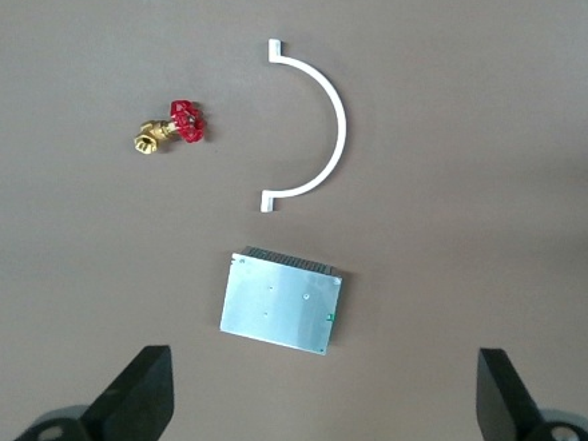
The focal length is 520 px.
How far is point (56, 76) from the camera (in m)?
0.62
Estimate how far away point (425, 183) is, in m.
0.61
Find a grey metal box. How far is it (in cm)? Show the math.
Pixel: (279, 296)
Opposite edges: (228, 286), (334, 312)
Size in the image = √((334 - 228)² + (312 - 286)²) = 109 px
True size ≈ 12.8 cm
Depth = focal length × true size / size in the image = 520 × 12.8 / 109 = 61.1 cm
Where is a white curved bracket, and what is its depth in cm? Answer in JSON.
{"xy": [277, 58], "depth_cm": 58.5}
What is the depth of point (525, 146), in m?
0.60
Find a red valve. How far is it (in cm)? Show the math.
Pixel: (187, 120)
Opposite edges: (180, 100), (197, 141)
Size in the image = √((197 - 180)² + (141 - 100)²) = 44 px
True size ≈ 4.9 cm
Depth = focal length × true size / size in the image = 520 × 4.9 / 44 = 57.9 cm
